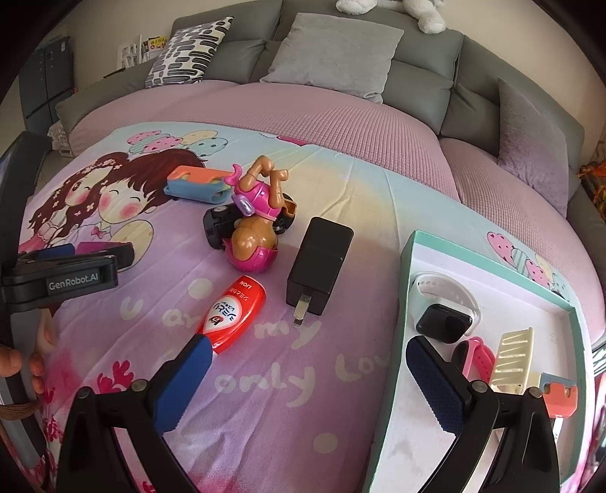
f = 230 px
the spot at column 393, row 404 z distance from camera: 96 mm
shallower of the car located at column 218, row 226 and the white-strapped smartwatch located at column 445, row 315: the white-strapped smartwatch
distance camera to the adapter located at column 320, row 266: 136 mm
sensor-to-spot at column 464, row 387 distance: 61 mm
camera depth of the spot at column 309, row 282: 130 mm
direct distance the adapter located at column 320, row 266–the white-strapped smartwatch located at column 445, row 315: 88 mm
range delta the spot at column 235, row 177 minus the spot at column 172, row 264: -22 mm
